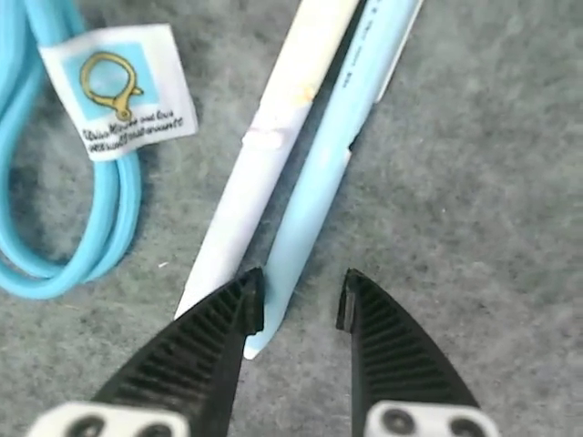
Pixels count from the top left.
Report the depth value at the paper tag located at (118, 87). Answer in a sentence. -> The paper tag located at (118, 87) is at a depth of 11.2 centimetres.
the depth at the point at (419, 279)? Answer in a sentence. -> The z-distance from the camera to the point at (419, 279) is 13.0 centimetres.
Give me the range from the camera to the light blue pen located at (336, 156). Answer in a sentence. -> Relative to the camera, the light blue pen located at (336, 156) sits at a depth of 11.7 centimetres.
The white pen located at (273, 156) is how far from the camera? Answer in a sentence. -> In camera coordinates, the white pen located at (273, 156) has a depth of 11.7 centimetres.
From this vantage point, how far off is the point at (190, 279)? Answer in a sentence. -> The image puts the point at (190, 279) at a depth of 12.9 centimetres.
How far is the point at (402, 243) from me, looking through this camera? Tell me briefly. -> The point at (402, 243) is at a depth of 12.7 centimetres.
